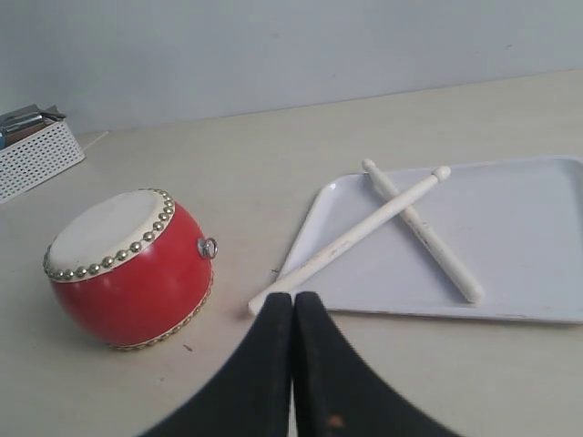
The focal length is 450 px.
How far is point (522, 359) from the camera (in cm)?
29.0
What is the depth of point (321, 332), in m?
0.093
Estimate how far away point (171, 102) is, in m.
0.909
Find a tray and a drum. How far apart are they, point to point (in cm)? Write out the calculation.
Tray: at (508, 216), depth ~ 39.2 cm
Drum: at (128, 269), depth ~ 36.7 cm
Offset across the image ~ 32.3 cm
Depth offset = 39.2 - 36.7 = 2.5 cm
Distance = sqrt(offset across the image**2 + depth offset**2) = sqrt(32.3**2 + 2.5**2) = 32.4 cm
